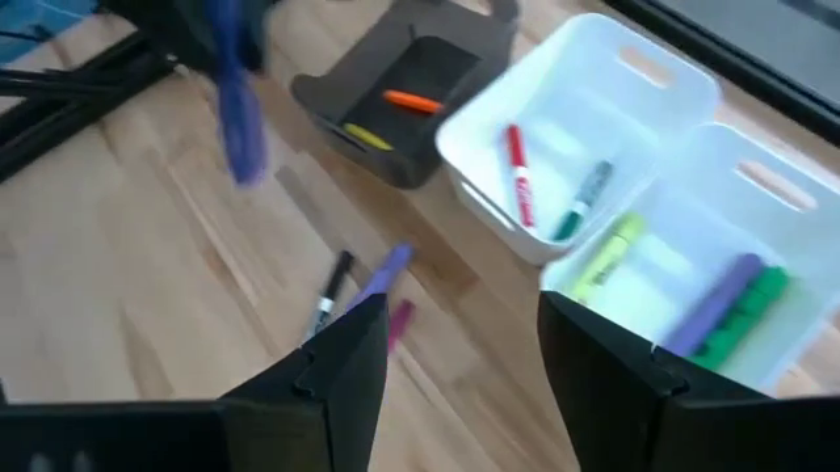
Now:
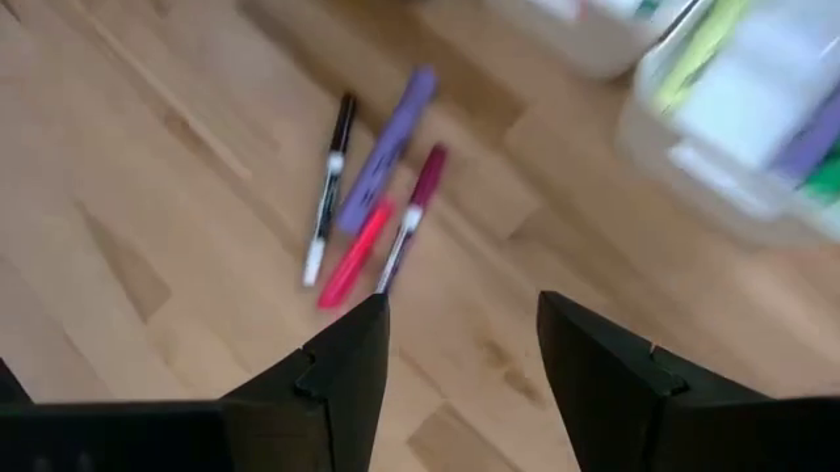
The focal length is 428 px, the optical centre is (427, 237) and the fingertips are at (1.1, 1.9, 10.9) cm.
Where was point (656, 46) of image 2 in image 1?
[563, 258]
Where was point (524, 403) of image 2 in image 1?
out of view
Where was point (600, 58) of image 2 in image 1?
[530, 255]
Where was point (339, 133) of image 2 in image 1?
[333, 282]
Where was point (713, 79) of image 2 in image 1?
[615, 283]
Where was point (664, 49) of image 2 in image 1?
[568, 263]
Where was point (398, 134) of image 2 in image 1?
[376, 290]
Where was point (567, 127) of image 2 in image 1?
[507, 300]
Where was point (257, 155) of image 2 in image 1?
[268, 289]
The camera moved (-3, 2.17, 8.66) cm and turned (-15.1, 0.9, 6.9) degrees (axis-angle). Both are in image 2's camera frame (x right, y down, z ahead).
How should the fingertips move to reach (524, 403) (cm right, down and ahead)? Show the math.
Match in image 1: out of view, so can't triangulate
Depth by eye ≈ 26.5 cm
Right of the camera = (x − centre x) × depth ÷ focal length = (524 − 427) × 26.5 ÷ 428 = 6.0 cm
Down from the camera = (y − centre y) × depth ÷ focal length = (403 − 237) × 26.5 ÷ 428 = 10.3 cm
From the fingertips = (right, down, depth) − fingertips = (6.0, 10.3, 26.5) − (1.1, 1.9, 10.9) = (4.9, 8.4, 15.6) cm
Between the fingers? no
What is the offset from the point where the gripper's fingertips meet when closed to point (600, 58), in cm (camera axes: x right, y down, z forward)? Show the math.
Match in image 1: (530, 255)
Lens distortion: small
With the camera's turn undone = (530, 255) rotated by (15.1, -0.9, -6.9) degrees = (520, 128)
Parallax in x = 520 − 600 = -80 px
Pixels from centre = 520 − 427 = 93 px
Depth = (focal length × move right − pixels from centre × move ahead) ÷ parallax = (428 × (-3) − 93 × 8.66) ÷ (-80) = (-1284 − 805.38) ÷ (-80) = -2089.38 ÷ (-80) = 26.1 cm
Right of the camera ≈ 10.6 cm
Down from the camera ≈ -11.0 cm
From the fingertips = (right, down, depth) − fingertips = (10.6, -11.0, 26.1) − (1.1, 1.9, 10.9) = (9.5, -12.9, 15.2) cm
Between the fingers? no
